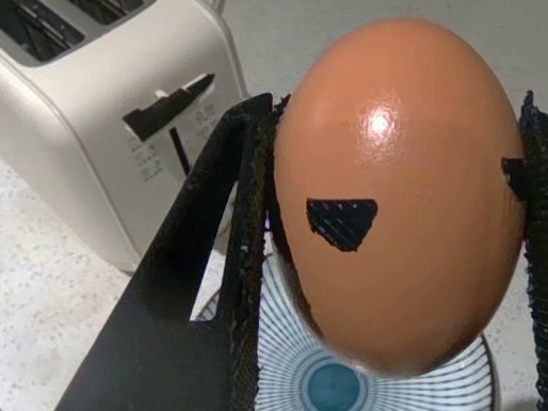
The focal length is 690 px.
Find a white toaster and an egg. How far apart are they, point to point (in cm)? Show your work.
White toaster: at (83, 54), depth ~ 37.4 cm
Egg: at (396, 135), depth ~ 9.5 cm
Offset in the image plane ~ 15.4 cm
Depth offset = 37.4 - 9.5 = 27.9 cm
Straight-line distance = sqrt(offset in the image plane**2 + depth offset**2) = sqrt(15.4**2 + 27.9**2) = 31.9 cm
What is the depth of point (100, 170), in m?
0.364
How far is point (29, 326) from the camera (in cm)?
44.8
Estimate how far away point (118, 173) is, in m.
0.372
